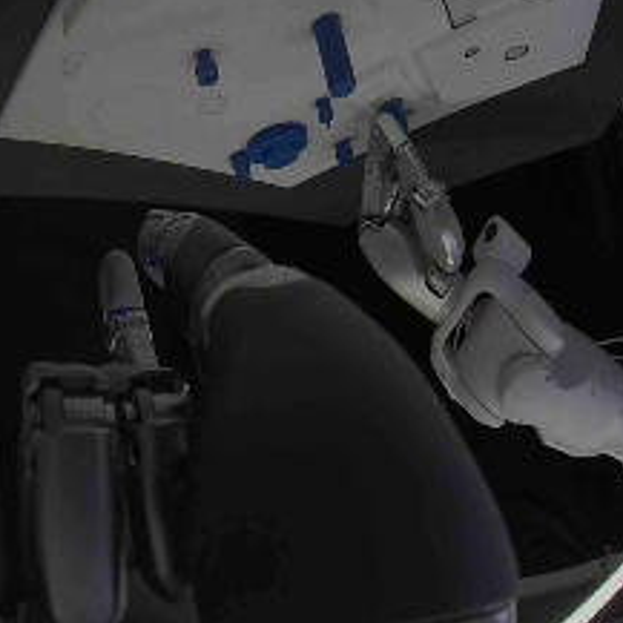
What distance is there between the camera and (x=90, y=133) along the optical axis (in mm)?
249

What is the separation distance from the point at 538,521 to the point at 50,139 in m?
1.570

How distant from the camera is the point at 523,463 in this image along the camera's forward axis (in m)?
1.208

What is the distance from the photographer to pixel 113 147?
28.2 centimetres

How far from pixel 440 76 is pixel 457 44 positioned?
0.145ft

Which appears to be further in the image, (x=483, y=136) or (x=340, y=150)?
(x=483, y=136)

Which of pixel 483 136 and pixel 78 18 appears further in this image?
pixel 483 136

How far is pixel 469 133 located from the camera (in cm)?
51.4

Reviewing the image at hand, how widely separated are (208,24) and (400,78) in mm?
194

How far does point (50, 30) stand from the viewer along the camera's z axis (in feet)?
0.483

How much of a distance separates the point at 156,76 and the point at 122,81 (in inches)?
0.91

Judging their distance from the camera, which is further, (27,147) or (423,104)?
(423,104)

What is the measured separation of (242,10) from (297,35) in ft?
0.149

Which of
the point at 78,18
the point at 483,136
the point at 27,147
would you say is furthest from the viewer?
the point at 483,136

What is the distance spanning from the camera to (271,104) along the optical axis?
30.9 cm

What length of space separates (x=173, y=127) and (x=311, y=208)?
0.405 meters

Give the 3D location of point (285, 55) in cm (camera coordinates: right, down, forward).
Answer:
(-1.1, -13.2, 23.1)

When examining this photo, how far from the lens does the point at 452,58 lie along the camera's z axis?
0.985ft

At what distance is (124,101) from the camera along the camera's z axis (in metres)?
0.232

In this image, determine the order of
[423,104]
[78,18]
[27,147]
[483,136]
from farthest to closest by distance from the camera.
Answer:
[483,136], [423,104], [27,147], [78,18]

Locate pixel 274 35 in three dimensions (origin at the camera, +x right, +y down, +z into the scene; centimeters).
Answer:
(-1.6, -13.1, 20.8)

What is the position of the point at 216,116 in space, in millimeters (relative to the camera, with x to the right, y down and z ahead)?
(-74, -130, 298)

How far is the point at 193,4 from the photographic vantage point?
0.531ft
